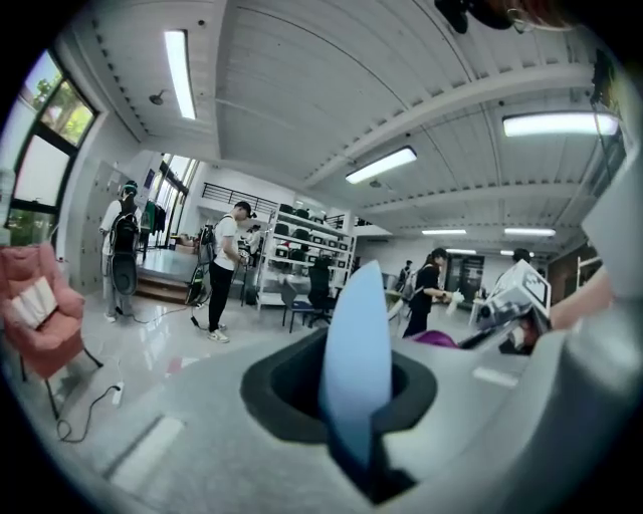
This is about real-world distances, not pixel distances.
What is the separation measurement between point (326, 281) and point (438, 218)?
3.337 meters

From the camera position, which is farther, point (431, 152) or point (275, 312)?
point (275, 312)

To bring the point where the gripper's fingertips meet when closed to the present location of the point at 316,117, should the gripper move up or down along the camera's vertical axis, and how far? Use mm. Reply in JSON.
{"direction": "up", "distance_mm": 1845}

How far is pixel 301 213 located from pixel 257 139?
64.32 inches

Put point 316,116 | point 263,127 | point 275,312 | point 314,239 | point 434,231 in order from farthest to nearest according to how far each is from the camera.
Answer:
point 434,231
point 314,239
point 275,312
point 263,127
point 316,116

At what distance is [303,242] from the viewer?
113.17 inches

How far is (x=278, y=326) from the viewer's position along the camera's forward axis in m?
2.100

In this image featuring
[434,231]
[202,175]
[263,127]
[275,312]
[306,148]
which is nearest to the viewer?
[263,127]

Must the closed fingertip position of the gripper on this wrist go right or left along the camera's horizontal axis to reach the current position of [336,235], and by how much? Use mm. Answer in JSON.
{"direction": "right", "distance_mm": 184}

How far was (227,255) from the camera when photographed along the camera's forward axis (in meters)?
1.445

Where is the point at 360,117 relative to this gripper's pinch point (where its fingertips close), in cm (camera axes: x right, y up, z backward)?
(38.4, 175.6, -136.9)

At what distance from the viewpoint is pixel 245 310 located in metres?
2.317

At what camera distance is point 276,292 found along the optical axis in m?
2.973

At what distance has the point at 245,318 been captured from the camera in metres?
2.068

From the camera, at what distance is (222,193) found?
19.459 ft

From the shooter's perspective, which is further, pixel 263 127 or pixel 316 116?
pixel 263 127

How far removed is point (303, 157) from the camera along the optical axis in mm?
2470

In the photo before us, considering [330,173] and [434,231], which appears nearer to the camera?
[330,173]

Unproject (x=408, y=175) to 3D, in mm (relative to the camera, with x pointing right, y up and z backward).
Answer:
(1417, 1421, -2332)

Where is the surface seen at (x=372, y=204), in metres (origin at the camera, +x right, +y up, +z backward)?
(1.176, 1.367, -3.884)

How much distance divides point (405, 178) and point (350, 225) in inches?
75.71

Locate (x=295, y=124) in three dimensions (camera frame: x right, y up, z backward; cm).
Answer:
(-45.9, 183.8, -172.7)

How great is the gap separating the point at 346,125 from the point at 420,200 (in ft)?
7.265

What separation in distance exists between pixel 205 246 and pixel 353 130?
2340mm

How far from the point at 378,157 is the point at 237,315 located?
11.004ft

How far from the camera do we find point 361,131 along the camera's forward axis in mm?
1687

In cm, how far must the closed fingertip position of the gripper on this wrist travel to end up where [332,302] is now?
257.7
